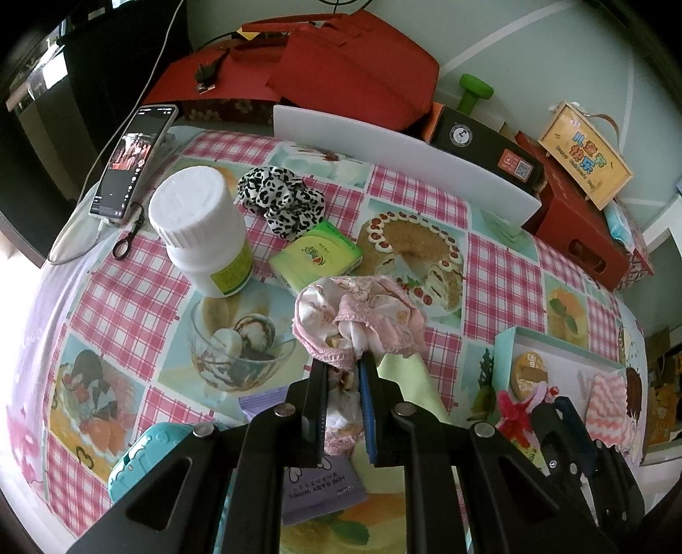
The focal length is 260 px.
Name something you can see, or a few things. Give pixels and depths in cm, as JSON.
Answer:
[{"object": "tablecloth", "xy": [127, 293], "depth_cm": 18.4}, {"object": "pink frilled cloth", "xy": [360, 318], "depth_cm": 11.7}]

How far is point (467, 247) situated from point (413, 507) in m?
0.26

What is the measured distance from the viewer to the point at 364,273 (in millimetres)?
228

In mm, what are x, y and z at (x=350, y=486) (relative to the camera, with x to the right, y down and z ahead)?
(7, 133, 144)

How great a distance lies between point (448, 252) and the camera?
250mm

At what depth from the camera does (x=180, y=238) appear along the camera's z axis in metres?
0.12

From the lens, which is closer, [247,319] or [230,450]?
[230,450]

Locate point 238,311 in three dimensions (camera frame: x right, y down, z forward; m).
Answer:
(-0.082, 0.015, 0.202)

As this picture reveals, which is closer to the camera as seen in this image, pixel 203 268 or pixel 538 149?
pixel 203 268

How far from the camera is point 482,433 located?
6.3 cm

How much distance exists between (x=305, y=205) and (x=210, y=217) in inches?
4.77

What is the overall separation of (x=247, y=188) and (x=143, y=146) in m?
0.17

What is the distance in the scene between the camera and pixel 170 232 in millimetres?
112

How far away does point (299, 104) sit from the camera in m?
0.28

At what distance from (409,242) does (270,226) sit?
0.13m

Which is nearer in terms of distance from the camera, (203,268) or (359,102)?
(203,268)

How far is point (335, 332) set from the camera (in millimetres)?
116

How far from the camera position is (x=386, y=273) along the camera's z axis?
0.23 meters
